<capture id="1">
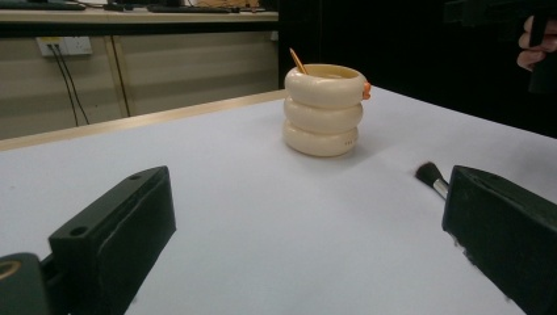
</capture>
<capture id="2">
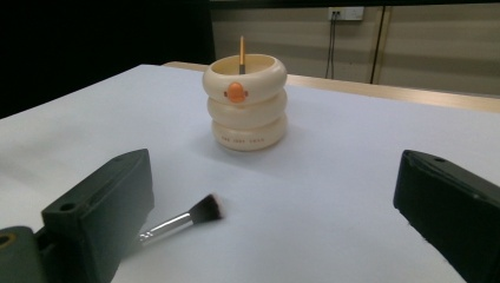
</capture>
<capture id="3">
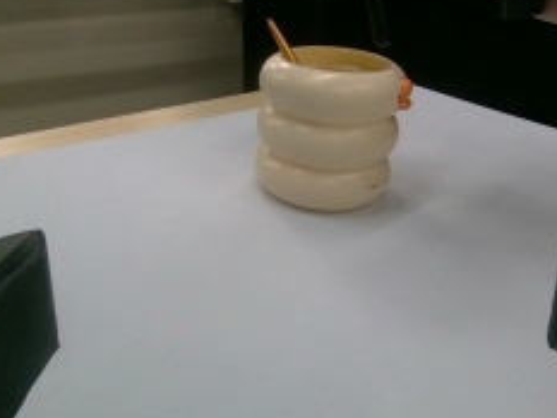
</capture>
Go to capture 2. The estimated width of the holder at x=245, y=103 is 9.4 centimetres.
